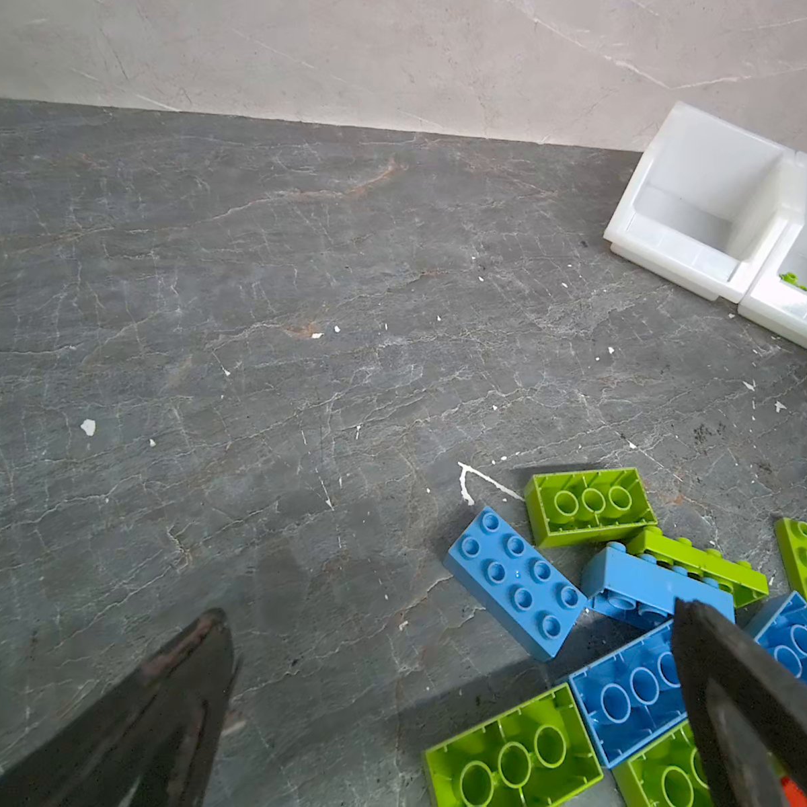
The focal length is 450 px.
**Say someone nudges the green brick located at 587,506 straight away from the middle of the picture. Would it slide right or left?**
right

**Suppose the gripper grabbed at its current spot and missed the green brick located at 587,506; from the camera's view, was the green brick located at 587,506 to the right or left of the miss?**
right

